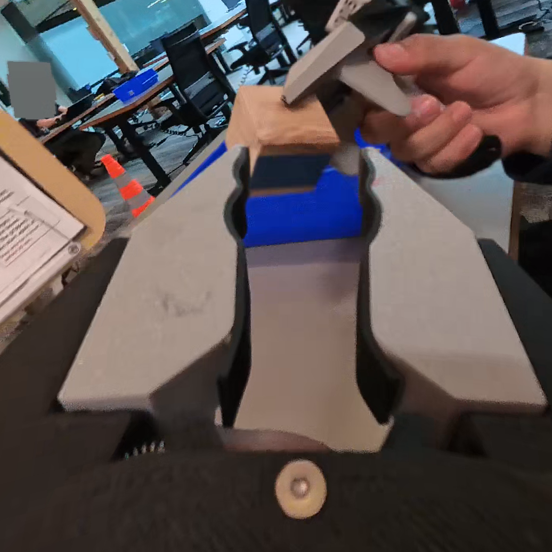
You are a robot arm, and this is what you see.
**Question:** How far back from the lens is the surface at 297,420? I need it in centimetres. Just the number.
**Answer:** 36.9

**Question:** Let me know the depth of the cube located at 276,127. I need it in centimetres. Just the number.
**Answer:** 17.9

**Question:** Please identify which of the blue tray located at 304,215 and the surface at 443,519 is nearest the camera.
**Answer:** surface at 443,519

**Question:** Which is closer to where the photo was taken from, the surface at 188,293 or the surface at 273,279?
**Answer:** surface at 188,293

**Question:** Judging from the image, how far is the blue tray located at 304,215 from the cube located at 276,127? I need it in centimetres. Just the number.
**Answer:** 31.9

